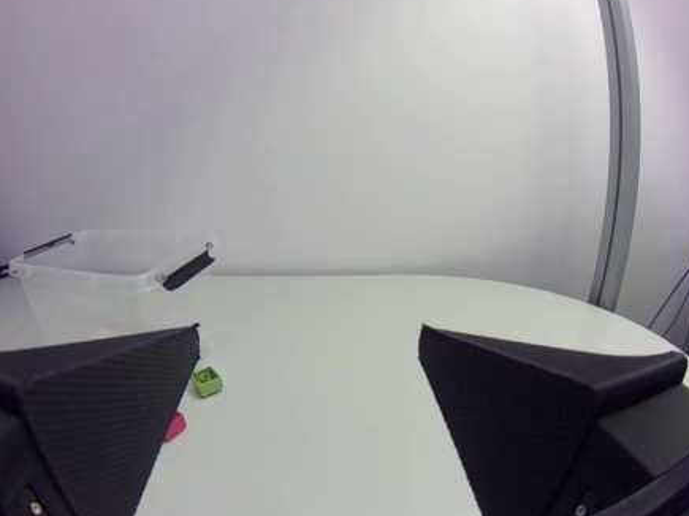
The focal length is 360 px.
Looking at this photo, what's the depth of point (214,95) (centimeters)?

Close to 68.4 centimeters.

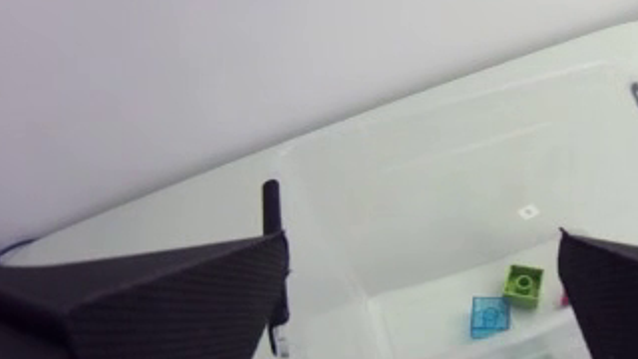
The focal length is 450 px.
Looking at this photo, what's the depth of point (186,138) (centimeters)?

Close to 60.7 centimeters.

